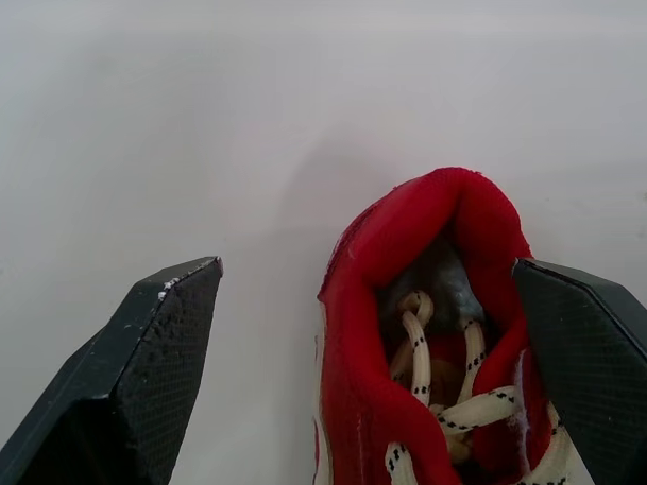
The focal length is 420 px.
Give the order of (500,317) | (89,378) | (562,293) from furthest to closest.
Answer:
(500,317) > (562,293) > (89,378)

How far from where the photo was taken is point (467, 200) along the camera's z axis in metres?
0.11

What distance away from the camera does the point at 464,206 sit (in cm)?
10.7

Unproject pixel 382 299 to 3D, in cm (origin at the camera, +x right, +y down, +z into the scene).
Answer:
(1.8, 1.7, 12.6)

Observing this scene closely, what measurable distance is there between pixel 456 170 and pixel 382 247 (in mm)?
27

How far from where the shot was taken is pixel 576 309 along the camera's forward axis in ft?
0.25

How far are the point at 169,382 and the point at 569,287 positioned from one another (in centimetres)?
7.4

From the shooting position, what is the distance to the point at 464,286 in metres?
0.12

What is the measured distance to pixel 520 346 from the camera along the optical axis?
0.10 meters

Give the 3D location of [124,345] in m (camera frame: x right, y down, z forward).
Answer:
(-0.029, 0.015, 0.062)

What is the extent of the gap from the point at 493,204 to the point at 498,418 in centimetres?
5.0

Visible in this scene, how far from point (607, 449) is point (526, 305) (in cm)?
3.5

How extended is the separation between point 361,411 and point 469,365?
3.8 cm

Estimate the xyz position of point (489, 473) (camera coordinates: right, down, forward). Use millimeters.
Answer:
(38, 53, 94)

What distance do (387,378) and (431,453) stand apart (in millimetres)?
17

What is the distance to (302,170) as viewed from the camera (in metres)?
0.15

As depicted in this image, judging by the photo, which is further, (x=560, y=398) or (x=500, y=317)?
(x=500, y=317)

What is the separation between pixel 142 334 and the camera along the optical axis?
0.209ft

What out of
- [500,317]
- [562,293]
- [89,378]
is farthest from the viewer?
[500,317]

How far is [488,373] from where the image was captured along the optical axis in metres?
0.10

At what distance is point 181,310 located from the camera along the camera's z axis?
0.08 metres

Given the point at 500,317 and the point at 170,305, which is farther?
the point at 500,317

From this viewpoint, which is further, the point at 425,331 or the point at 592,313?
the point at 425,331
